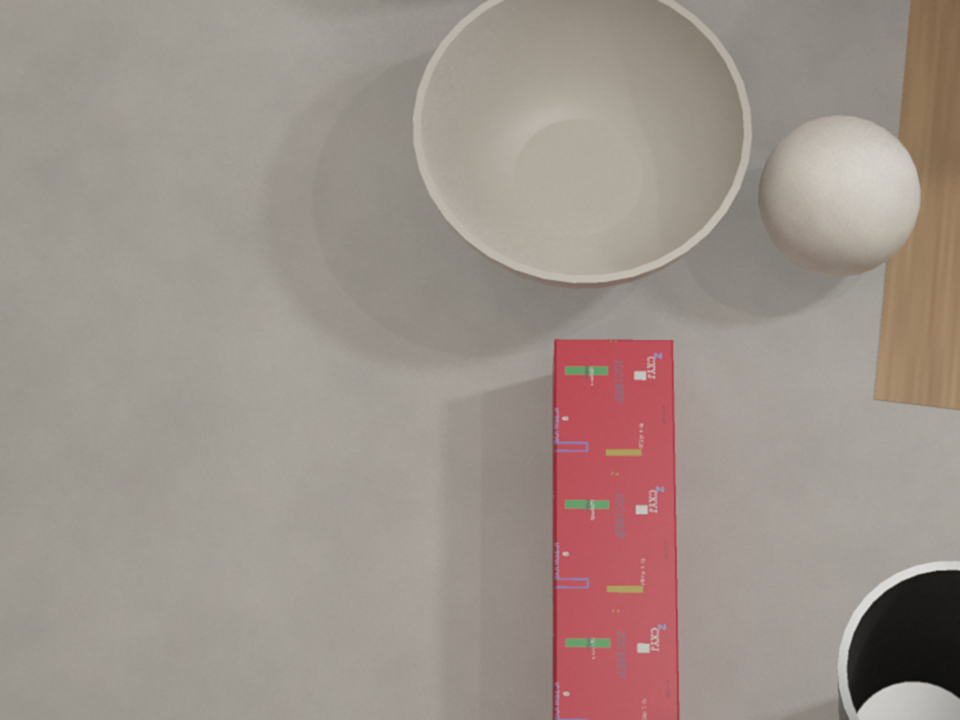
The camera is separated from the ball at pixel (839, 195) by 1.2 m.
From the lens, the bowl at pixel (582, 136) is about 1.3 m away.
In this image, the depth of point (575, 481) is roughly 1.2 m.
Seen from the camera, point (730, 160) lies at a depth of 1.2 m.
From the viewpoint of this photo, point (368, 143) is 1.3 m away.
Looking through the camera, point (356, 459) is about 1.2 m away.
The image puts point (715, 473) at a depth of 1.2 m.
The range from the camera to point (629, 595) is 1.2 m.
